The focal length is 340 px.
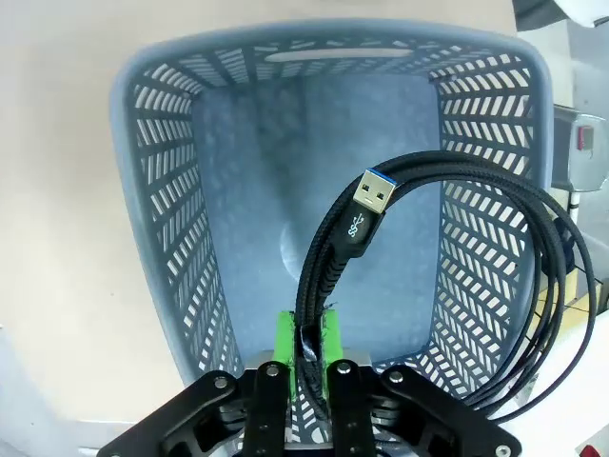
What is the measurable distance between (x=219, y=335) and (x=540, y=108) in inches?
10.68

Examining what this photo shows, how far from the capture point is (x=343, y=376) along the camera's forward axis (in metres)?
0.098

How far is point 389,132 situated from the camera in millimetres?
265

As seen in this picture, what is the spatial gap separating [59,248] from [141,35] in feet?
0.661

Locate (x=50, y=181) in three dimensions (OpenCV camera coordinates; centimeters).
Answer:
(-22.4, -4.9, 24.3)

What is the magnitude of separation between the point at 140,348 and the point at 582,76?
196.0cm

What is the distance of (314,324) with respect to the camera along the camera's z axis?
0.140 meters

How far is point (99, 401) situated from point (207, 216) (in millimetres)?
282

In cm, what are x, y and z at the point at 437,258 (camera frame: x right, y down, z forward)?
(12.5, 2.0, 31.0)

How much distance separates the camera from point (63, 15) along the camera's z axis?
7.64 inches

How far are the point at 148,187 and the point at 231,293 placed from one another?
0.542 feet

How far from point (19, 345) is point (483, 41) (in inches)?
20.00

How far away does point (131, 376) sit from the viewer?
0.324 m

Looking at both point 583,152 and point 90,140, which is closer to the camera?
point 90,140

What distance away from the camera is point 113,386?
326mm

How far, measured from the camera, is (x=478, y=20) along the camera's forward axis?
240 millimetres

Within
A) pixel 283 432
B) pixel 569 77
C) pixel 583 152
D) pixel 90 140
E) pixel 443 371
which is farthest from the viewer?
pixel 569 77

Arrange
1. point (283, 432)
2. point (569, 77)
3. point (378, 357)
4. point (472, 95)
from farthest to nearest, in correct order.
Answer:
point (569, 77), point (378, 357), point (472, 95), point (283, 432)

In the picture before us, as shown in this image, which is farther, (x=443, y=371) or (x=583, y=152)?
(x=583, y=152)

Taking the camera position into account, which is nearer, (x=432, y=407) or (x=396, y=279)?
(x=432, y=407)

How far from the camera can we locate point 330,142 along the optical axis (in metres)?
0.263

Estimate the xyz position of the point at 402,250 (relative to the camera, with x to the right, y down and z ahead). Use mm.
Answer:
(89, 12, 304)

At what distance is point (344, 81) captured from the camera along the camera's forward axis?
247 mm
